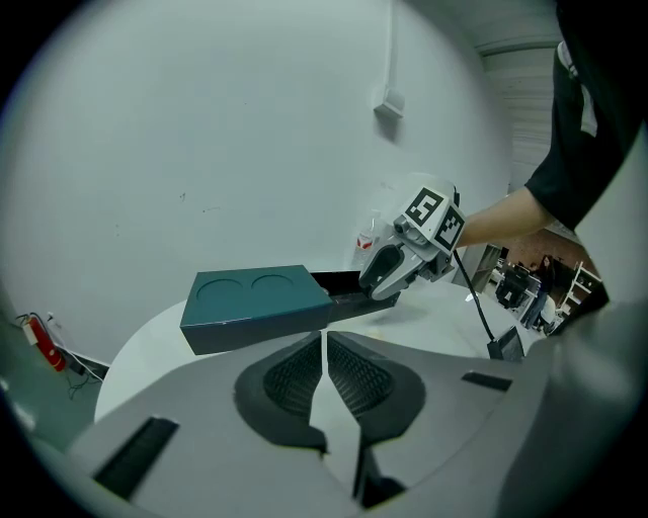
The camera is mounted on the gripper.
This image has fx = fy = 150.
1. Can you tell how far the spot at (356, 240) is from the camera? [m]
Approx. 0.503 m
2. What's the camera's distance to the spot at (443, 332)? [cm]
Approx. 30.6 cm
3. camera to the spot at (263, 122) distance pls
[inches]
Approx. 10.8 in
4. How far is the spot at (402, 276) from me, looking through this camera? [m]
Approx. 0.216 m
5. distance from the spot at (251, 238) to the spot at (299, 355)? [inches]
Approx. 14.5 in
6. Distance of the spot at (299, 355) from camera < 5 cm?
No
